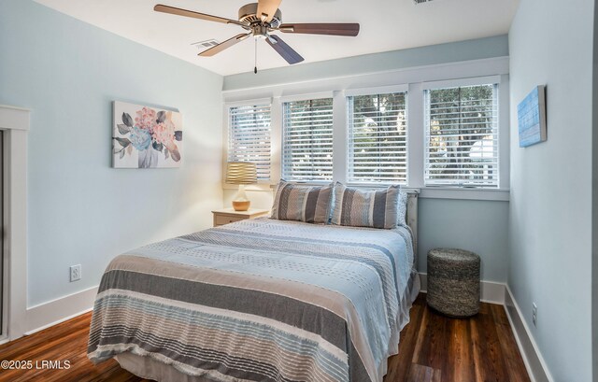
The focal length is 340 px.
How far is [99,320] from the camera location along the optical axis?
205 cm

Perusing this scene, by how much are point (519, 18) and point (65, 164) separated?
396 centimetres

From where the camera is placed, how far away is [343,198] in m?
3.40

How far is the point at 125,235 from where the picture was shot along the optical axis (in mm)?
3535

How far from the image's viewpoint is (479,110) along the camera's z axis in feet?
11.1

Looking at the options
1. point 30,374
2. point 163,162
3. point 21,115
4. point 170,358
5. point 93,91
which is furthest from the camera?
point 163,162

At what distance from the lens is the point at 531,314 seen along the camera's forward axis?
89.3 inches

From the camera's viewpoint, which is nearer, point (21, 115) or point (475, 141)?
point (21, 115)

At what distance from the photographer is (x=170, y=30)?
3275mm

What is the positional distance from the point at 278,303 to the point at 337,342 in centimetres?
31

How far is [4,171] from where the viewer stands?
2607mm

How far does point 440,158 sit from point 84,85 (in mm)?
3497

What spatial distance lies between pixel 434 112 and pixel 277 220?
1981mm

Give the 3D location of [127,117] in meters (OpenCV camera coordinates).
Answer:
(-1.73, -0.74, 3.45)

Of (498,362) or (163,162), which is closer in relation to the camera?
(498,362)

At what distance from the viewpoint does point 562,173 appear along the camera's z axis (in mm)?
1640

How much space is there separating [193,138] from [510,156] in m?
3.53

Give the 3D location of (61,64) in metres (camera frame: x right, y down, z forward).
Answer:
(-2.04, -1.08, 2.93)

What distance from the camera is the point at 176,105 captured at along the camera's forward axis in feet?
13.4

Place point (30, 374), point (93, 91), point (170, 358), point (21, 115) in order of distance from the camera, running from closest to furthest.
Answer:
point (170, 358) < point (30, 374) < point (21, 115) < point (93, 91)

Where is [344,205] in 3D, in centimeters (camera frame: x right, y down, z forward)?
(45, 14, 336)

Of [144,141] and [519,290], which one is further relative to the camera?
[144,141]

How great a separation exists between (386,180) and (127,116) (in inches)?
110
